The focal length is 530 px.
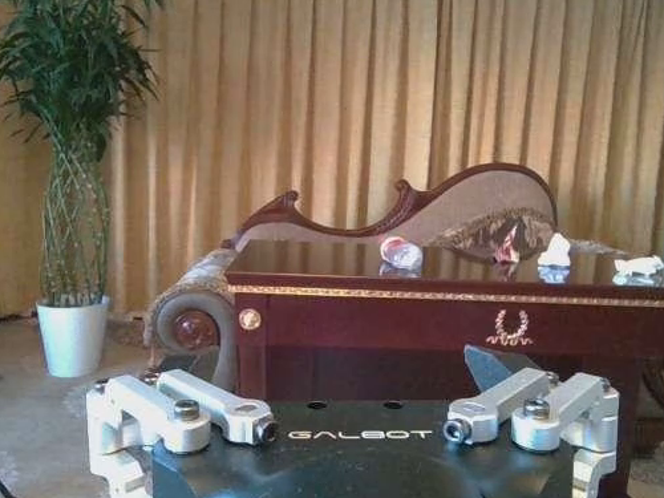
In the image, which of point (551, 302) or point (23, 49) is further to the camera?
point (23, 49)

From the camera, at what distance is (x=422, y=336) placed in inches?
43.47

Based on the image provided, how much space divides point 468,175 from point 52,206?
2.019 m

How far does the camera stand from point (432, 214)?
266.4 cm

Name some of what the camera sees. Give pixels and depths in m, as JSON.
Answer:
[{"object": "table", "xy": [488, 300], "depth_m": 1.094}]

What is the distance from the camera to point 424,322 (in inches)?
43.24

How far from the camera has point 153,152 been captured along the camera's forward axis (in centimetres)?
305.3

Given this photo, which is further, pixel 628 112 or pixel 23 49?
pixel 628 112

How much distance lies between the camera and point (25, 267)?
3.122m

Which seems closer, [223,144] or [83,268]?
[83,268]

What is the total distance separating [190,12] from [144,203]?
1.147 metres

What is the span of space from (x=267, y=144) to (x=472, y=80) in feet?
4.251

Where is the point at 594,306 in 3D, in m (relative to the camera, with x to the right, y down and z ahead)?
(0.546, 0.118, 1.105)

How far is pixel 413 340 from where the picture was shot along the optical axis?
3.627 feet

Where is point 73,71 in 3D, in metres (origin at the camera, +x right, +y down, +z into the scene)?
(-1.146, -0.790, 2.257)

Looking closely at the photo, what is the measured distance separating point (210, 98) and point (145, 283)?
46.40 inches

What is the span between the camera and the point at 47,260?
7.759 ft

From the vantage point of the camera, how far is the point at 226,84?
9.940 ft
